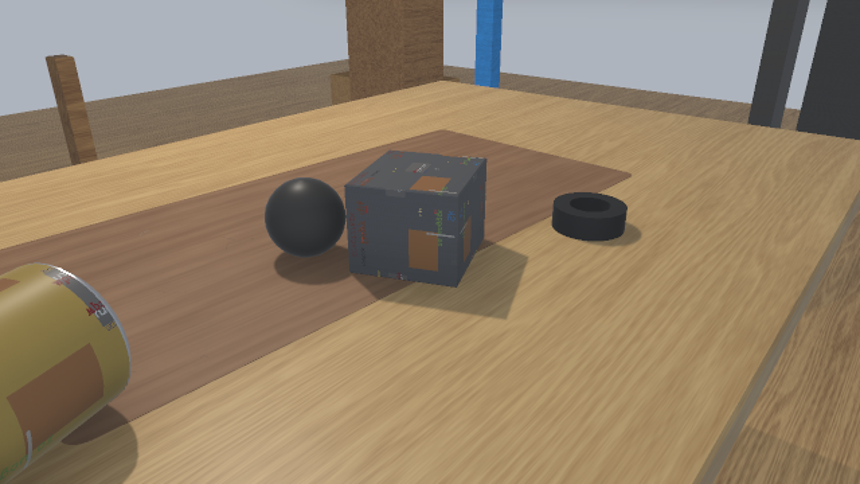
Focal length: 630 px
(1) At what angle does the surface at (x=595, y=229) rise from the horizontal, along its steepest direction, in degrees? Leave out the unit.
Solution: 90
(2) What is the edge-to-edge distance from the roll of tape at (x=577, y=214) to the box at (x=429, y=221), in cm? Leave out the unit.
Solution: 6.0
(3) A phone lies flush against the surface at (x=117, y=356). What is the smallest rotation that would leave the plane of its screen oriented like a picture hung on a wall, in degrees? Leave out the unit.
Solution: 1
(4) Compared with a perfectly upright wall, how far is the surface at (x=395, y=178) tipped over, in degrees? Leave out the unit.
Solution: 90
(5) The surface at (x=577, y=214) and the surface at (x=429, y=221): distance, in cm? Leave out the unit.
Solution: 13.8
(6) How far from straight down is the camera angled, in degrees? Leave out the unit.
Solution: 65
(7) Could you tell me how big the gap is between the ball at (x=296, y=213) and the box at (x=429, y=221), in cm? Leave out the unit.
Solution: 1.3
